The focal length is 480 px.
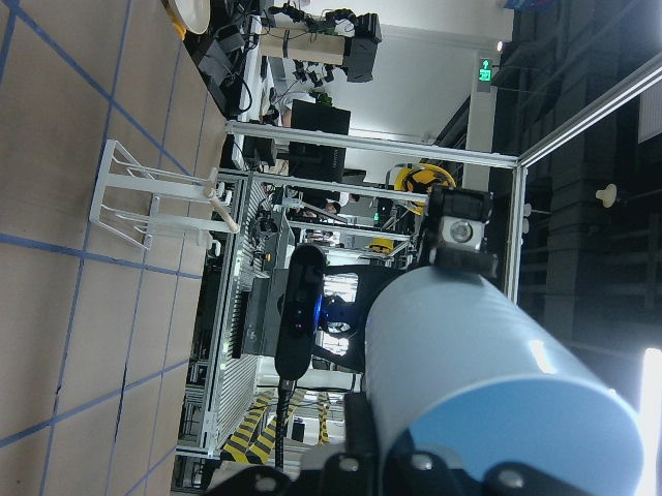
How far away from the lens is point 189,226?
912 millimetres

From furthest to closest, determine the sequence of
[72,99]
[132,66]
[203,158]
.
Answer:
[203,158] > [132,66] > [72,99]

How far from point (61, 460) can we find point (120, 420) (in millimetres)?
212

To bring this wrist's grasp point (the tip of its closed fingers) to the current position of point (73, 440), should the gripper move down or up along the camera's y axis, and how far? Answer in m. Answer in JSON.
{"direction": "down", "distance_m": 0.243}

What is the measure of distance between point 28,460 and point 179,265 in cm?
59.6

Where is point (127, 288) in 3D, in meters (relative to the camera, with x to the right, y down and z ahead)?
(-0.381, 0.072, 0.887)

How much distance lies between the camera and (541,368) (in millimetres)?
118

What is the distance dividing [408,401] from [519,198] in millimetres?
1427

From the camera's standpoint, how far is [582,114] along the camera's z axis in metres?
1.074

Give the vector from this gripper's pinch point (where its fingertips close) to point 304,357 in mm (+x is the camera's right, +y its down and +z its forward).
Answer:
(-30, 8, 134)

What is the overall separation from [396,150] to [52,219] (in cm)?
107.1

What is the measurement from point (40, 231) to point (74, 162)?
113 millimetres

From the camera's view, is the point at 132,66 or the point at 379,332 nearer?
the point at 379,332

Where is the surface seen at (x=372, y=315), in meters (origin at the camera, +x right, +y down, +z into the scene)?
(0.016, 0.027, 0.195)

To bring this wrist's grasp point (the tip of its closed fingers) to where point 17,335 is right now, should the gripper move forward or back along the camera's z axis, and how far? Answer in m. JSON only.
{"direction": "forward", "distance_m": 0.414}

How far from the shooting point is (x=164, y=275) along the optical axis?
3.547ft

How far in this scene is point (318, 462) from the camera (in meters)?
0.122

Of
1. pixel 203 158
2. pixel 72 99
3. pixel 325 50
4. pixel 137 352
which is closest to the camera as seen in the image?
pixel 72 99

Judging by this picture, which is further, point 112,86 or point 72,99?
point 112,86

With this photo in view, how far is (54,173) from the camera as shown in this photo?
0.609m

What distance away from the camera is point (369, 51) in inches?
88.62

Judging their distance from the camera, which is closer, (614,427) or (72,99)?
(614,427)

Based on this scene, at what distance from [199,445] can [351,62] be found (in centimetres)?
182.4

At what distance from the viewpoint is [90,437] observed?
31.80 inches

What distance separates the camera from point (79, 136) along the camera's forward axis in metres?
0.656

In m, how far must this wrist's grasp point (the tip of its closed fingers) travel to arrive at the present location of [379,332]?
0.031

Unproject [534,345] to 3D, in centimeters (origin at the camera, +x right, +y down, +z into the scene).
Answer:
(5.4, 2.6, 12.8)
